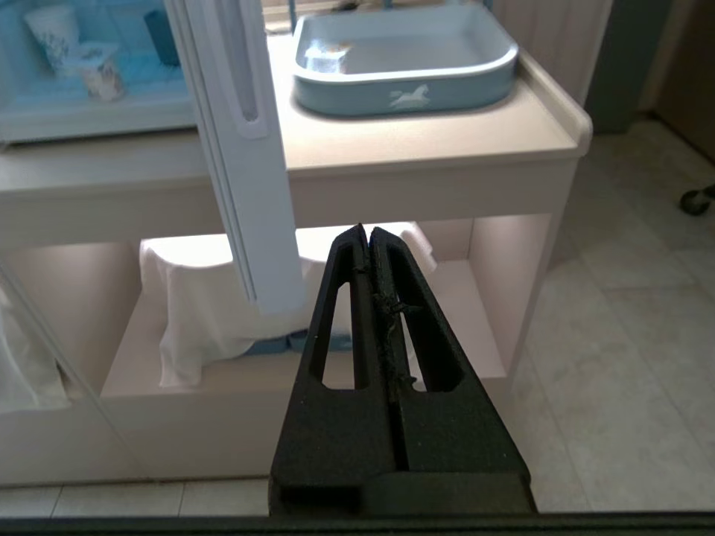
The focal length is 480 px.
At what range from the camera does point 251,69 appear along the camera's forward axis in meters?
0.268

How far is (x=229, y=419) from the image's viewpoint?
1.006 metres

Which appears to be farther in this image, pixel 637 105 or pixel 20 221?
pixel 637 105

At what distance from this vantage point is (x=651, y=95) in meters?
2.424

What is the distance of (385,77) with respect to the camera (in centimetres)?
66.4

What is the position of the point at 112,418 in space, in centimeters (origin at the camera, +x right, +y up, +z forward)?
(-52.2, -32.1, 98.2)

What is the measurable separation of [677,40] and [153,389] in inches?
102.52

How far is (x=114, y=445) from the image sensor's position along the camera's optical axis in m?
1.058

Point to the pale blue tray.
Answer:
(404, 68)

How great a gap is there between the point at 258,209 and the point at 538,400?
1246mm

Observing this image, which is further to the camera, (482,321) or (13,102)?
(482,321)

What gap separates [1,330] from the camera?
88.6 cm

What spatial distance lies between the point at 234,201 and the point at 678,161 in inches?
91.56

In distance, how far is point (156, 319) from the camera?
41.92 inches

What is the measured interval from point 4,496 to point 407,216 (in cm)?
128.3

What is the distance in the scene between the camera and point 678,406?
135.1 cm

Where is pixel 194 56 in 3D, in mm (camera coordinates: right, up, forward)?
(-90, 116, 258)

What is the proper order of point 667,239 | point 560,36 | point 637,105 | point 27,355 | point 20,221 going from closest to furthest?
1. point 20,221
2. point 27,355
3. point 560,36
4. point 667,239
5. point 637,105
